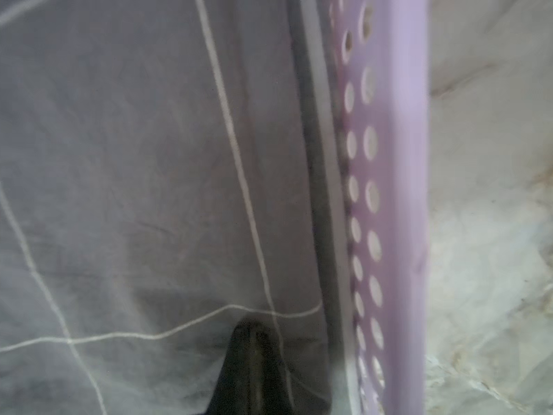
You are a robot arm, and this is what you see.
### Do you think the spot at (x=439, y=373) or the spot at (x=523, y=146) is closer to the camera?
The spot at (x=523, y=146)

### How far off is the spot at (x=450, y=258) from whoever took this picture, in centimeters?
15.1 cm

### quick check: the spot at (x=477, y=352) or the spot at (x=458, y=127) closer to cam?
The spot at (x=458, y=127)

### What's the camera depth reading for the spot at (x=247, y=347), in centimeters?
8.0 cm

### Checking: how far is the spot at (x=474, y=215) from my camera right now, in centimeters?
14.5 cm

